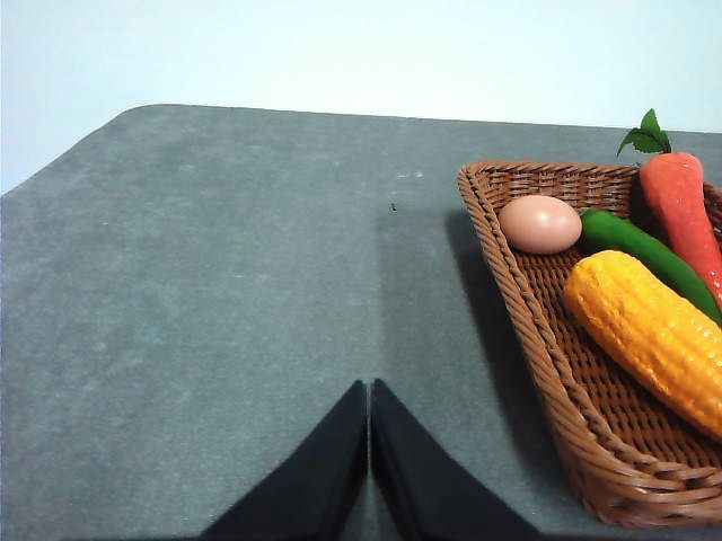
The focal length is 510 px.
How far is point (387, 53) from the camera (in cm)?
67.5
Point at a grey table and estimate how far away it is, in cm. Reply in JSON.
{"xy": [204, 316], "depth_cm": 33.3}
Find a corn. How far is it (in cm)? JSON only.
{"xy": [656, 335], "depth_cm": 25.8}
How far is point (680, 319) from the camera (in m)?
0.257
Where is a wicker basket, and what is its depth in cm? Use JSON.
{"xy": [531, 337], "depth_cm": 23.1}
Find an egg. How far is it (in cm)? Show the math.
Location: (540, 224)
Endpoints: (540, 195), (540, 254)
Size in pixels = 254 − 195 = 59 px
Real size ≈ 4.4 cm
Distance = focal length × real size ÷ size in pixels = 510 × 4.4 ÷ 59 = 38.0 cm
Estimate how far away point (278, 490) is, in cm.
7.6
